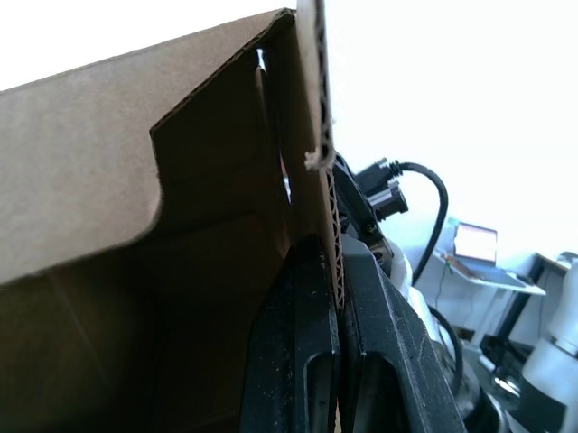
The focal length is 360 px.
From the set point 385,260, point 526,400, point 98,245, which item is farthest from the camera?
point 526,400

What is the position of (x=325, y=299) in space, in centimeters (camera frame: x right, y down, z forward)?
(0.7, 1.6, 6.7)

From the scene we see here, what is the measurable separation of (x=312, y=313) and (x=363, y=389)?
0.60 inches

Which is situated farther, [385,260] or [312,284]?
[385,260]

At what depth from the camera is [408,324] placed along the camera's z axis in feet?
0.215

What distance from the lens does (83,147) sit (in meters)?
0.056

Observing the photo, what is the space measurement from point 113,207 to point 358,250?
49mm

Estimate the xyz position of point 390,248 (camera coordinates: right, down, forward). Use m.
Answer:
(0.058, 0.019, 0.204)

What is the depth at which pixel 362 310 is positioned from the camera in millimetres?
65

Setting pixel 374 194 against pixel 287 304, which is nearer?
pixel 287 304

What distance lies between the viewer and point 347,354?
2.48 inches

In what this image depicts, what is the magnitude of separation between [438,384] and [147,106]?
66 mm

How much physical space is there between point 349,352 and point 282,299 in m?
0.016

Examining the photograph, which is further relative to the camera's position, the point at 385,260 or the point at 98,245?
the point at 385,260

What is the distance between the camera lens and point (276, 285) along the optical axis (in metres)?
0.073

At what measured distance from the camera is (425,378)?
0.058 metres

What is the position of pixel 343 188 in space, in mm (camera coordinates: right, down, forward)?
(28, -13, 187)

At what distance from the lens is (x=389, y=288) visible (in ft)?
0.232

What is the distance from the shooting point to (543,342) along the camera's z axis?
0.320 metres

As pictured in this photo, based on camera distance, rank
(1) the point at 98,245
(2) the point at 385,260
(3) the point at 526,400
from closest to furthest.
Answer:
(1) the point at 98,245 → (2) the point at 385,260 → (3) the point at 526,400

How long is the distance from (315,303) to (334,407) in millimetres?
18

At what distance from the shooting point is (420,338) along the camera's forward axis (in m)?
0.063
